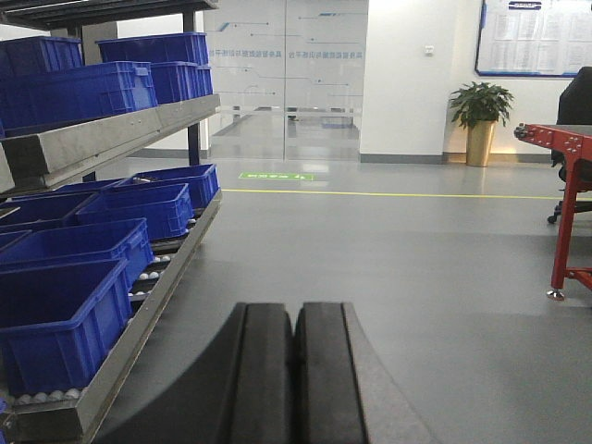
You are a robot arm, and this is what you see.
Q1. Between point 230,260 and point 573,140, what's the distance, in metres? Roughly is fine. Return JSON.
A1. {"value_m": 1.75}

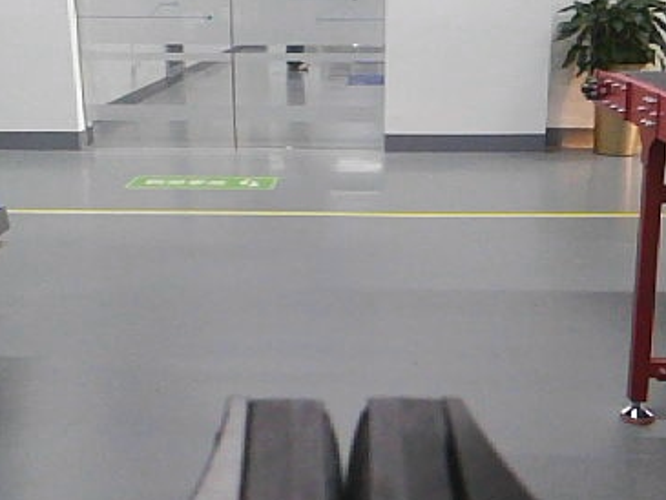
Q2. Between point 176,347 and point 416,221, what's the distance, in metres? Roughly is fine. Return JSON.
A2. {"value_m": 1.49}

